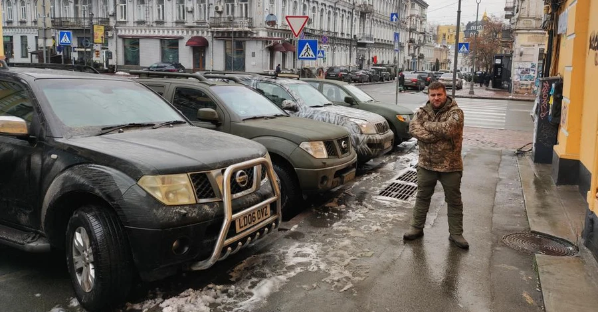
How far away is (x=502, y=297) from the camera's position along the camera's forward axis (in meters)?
4.24

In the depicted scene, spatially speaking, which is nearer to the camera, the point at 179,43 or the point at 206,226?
the point at 206,226

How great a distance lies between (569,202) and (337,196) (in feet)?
10.6

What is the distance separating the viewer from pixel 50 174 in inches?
161

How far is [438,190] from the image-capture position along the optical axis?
7.96 metres

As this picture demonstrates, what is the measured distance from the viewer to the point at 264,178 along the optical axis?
4648 mm

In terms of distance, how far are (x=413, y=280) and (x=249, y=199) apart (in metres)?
1.68

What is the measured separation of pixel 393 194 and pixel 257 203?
3.84 m

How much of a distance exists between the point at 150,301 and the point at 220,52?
4333cm

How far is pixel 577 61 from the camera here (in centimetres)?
783

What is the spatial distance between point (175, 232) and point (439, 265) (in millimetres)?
2656

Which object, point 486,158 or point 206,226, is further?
point 486,158

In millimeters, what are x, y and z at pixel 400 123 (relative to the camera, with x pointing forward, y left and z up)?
(11703, -2391, 771)

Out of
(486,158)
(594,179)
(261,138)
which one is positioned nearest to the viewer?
(594,179)

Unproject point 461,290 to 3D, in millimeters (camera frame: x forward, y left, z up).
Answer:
(4371, -1423, -1178)

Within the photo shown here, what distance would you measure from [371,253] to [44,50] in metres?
18.5

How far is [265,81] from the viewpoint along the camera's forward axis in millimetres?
9367

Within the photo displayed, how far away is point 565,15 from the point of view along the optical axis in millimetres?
9312

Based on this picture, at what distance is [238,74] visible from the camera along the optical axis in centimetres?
994

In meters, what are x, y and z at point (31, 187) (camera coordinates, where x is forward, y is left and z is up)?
(4.24, 2.27, -0.27)

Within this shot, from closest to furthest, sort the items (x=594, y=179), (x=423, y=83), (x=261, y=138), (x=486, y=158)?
(x=594, y=179), (x=261, y=138), (x=486, y=158), (x=423, y=83)

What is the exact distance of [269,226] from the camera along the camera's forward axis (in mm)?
4586

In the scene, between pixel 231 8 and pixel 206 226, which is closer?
pixel 206 226
